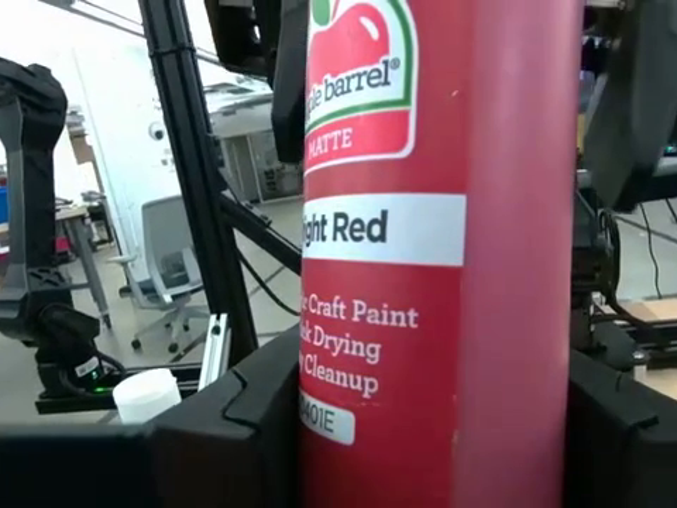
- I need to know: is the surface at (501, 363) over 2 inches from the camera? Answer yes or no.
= yes
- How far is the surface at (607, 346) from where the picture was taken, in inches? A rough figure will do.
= 17
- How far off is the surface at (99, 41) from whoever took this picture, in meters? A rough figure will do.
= 3.62
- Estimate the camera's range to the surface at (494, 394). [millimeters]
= 62
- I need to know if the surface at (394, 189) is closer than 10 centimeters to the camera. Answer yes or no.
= yes
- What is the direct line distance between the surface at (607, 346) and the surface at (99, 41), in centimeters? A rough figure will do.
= 418
